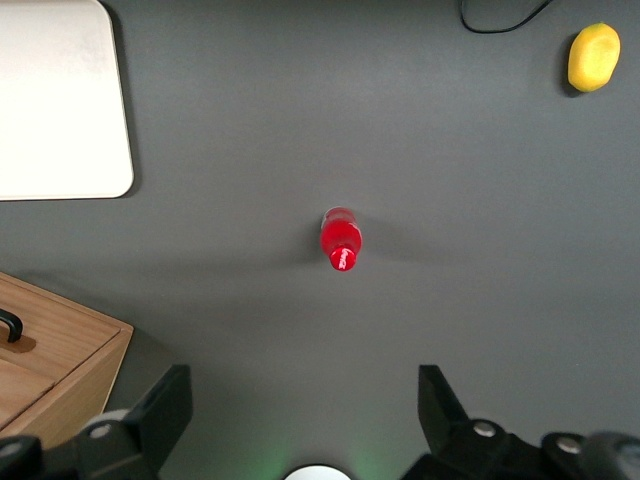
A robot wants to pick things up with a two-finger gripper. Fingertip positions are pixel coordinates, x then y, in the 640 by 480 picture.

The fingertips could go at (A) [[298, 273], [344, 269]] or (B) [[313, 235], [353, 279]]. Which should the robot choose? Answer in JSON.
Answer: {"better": "B", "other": "finger_hits_object"}

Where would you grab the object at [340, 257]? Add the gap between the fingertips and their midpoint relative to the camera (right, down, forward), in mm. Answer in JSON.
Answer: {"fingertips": [[317, 250], [364, 241]], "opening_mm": 53, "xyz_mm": [18, 6, 434]}

